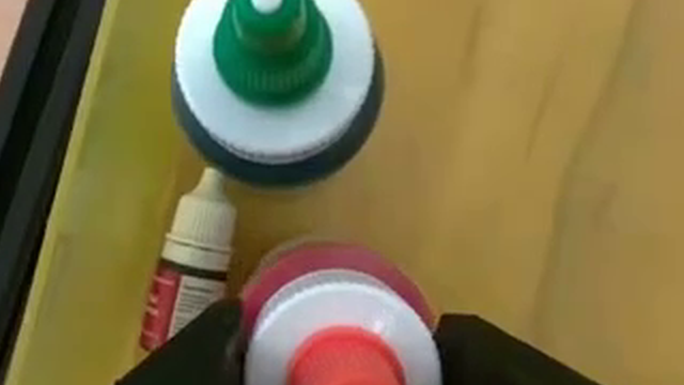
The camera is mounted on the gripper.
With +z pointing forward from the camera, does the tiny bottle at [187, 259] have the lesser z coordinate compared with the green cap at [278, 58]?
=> no
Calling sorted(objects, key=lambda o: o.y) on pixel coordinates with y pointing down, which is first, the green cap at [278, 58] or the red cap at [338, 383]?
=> the green cap
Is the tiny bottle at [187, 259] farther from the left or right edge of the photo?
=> right
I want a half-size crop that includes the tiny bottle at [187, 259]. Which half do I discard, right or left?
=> right
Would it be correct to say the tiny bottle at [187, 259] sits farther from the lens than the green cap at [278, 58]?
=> yes
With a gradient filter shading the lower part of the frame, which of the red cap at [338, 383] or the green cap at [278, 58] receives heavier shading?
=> the red cap
